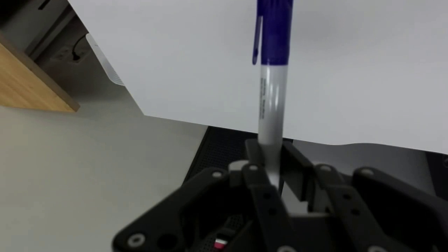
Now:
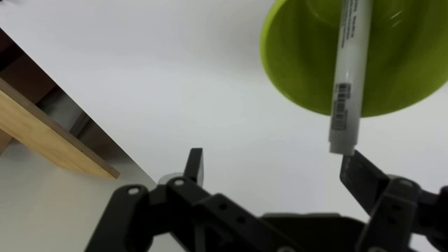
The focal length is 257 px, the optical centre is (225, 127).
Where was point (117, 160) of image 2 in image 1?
[76, 98]
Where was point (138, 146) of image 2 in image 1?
[112, 20]
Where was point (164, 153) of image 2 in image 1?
[148, 27]
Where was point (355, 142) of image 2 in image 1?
moved
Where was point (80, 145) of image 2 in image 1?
[29, 61]
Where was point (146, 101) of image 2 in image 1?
out of view
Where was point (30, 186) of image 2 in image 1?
out of view
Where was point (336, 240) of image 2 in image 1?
on the gripper
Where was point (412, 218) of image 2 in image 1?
on the gripper
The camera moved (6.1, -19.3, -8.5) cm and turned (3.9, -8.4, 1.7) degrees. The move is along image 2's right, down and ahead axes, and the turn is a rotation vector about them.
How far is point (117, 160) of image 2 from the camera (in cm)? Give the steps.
Same point in image 1: (76, 98)
Lens distortion: small
Without the rotation = (76, 98) rotated by (-3.9, 8.4, -1.7) degrees = (123, 121)
Shift in y = 121 − 160 = -39 px
Pixels from centre = 121 − 127 = -6 px
Depth = (focal length × move down − pixels from centre × move ahead) ÷ shift = (257 × (-19.3) − (-6) × (-8.5)) ÷ (-39) = (-4960.1 − 51) ÷ (-39) = -5011.1 ÷ (-39) = 128.5 cm
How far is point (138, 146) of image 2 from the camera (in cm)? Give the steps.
Same point in image 1: (112, 20)
Lens distortion: small
Without the rotation = (112, 20) rotated by (-3.9, 8.4, -1.7) degrees = (154, 47)
Shift in y = 47 − 146 = -99 px
Pixels from centre = 47 − 127 = -80 px
Depth = (focal length × move down − pixels from centre × move ahead) ÷ shift = (257 × (-19.3) − (-80) × (-8.5)) ÷ (-99) = (-4960.1 − 680) ÷ (-99) = -5640.1 ÷ (-99) = 57.0 cm
